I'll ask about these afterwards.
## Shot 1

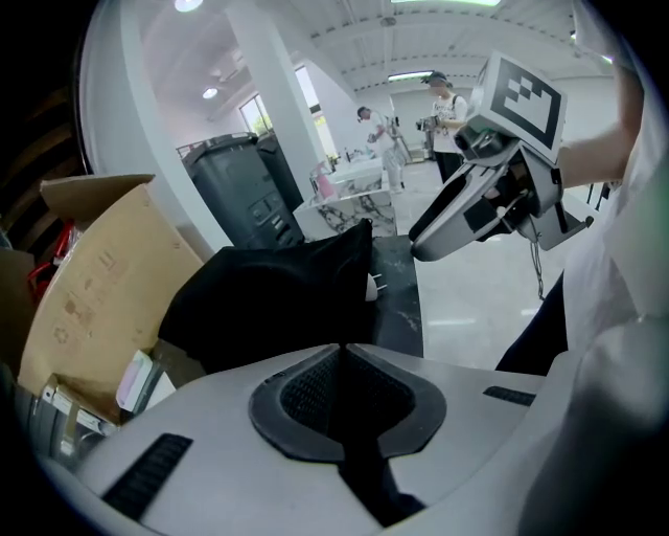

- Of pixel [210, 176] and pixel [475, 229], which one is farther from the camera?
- Pixel [210, 176]
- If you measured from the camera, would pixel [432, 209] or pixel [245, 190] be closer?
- Pixel [432, 209]
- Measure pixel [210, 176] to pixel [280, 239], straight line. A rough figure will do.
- 58cm
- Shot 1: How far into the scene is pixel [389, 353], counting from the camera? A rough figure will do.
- 9cm
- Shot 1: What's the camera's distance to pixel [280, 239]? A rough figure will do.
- 105cm
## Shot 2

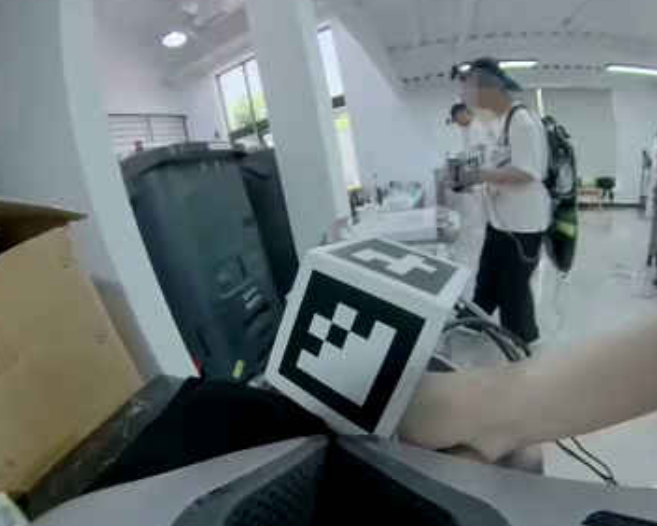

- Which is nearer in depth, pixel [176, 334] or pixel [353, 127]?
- Pixel [176, 334]
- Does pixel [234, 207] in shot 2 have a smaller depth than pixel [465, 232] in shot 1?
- No
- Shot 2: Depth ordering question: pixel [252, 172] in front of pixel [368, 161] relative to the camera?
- Yes
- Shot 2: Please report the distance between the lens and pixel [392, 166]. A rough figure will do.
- 484cm
